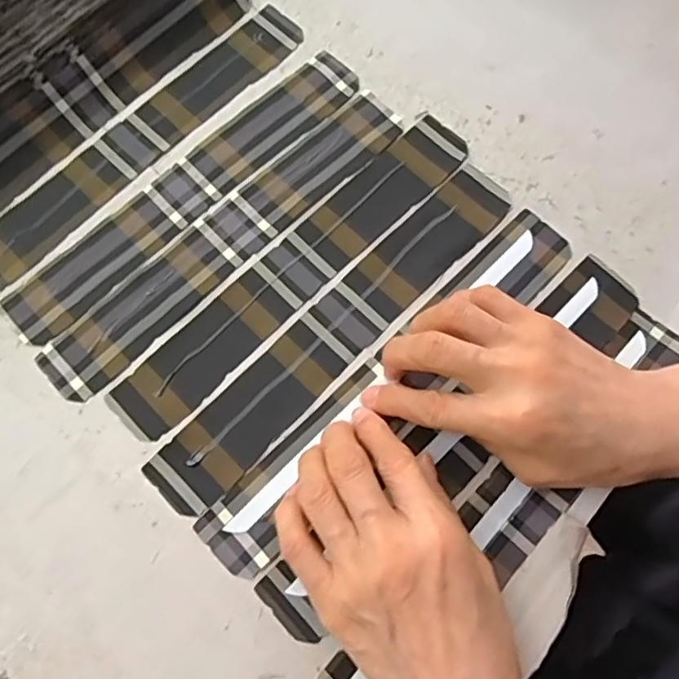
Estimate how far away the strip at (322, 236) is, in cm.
35.6
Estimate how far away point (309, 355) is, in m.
0.34
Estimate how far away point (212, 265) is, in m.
0.36
